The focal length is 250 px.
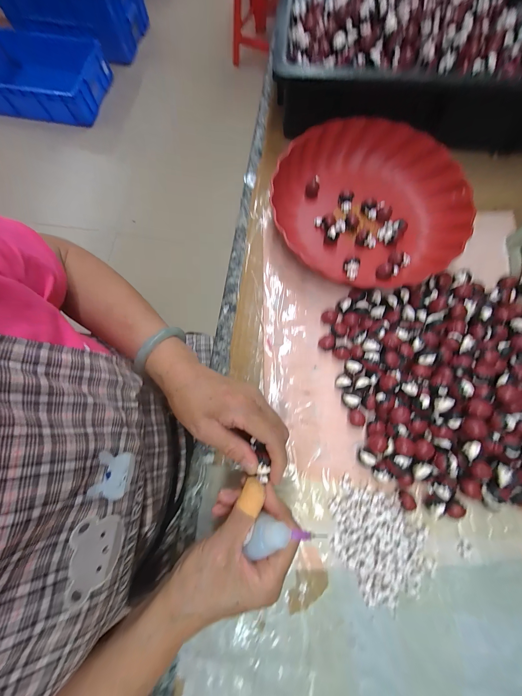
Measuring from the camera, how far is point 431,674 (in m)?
0.24

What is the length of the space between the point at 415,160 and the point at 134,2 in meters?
2.55

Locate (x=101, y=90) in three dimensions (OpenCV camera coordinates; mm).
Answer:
(-952, -1541, 1524)

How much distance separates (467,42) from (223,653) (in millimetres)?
813

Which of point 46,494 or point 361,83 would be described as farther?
point 361,83

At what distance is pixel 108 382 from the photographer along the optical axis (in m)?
0.21

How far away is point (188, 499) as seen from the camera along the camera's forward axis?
0.28 m

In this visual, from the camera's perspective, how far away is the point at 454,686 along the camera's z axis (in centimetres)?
24.0

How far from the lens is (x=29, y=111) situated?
1476mm

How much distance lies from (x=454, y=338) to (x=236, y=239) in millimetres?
302

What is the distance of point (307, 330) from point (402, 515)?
0.729 ft

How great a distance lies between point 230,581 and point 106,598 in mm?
92

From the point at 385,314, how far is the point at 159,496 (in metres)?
0.33

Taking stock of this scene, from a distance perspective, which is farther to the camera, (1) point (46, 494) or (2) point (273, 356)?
(2) point (273, 356)

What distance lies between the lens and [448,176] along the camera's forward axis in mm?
337

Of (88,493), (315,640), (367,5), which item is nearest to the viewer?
(88,493)

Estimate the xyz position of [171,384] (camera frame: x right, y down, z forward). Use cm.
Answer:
(-8.4, 3.4, 23.9)

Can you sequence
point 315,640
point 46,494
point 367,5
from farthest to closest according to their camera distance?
point 367,5, point 315,640, point 46,494

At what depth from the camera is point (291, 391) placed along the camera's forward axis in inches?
11.90

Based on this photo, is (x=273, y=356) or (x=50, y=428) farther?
(x=273, y=356)

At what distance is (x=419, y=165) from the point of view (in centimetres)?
35.4

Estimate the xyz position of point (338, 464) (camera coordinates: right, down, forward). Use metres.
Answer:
(0.086, 0.129, 0.284)

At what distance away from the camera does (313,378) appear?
0.31m
